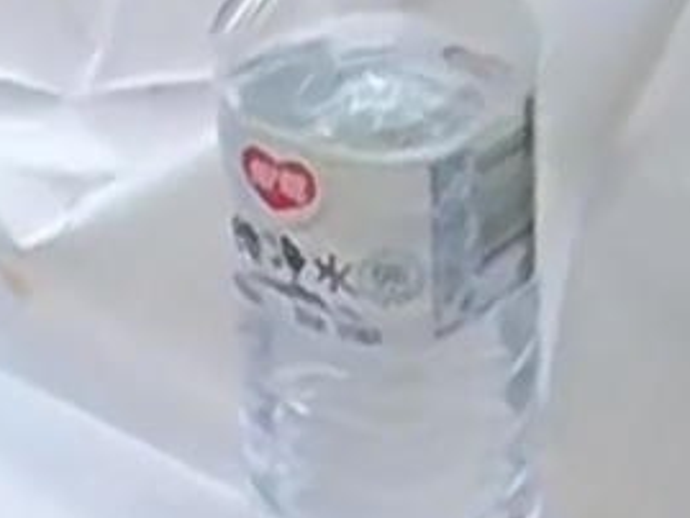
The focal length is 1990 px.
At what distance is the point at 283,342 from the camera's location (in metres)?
0.43

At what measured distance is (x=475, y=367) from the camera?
46.9cm

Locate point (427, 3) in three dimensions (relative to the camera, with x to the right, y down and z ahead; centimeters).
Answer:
(1.8, -5.7, 44.0)

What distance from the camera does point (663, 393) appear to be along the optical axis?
1.541 feet

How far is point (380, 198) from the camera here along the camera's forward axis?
399 mm

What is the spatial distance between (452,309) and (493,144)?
36 mm

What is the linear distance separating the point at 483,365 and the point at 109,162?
0.20 metres

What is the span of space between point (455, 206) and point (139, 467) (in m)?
0.17

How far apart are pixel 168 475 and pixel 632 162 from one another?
15.6 centimetres

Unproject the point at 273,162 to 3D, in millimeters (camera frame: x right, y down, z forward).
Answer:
(-15, -20, 406)

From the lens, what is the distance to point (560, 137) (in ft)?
1.56

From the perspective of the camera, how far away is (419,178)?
15.59 inches

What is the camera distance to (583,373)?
1.569 ft

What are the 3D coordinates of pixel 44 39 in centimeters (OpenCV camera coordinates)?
(-10.5, -7.7, 70.4)

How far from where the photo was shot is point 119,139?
2.101 ft

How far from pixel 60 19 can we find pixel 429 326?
331mm

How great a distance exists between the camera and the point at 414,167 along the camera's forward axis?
0.40 m
